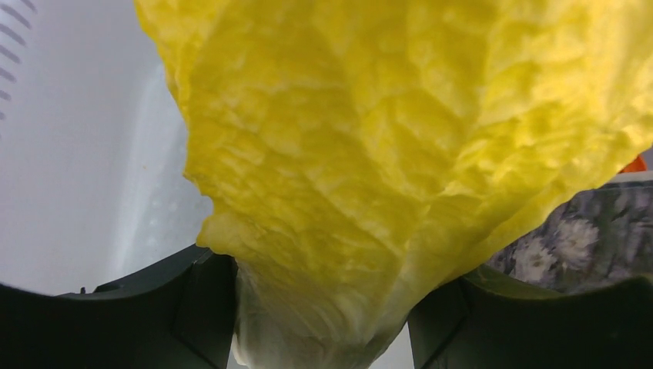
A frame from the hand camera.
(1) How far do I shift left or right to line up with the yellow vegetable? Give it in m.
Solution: The off-center distance of the yellow vegetable from the gripper centerline is 0.016 m to the right.
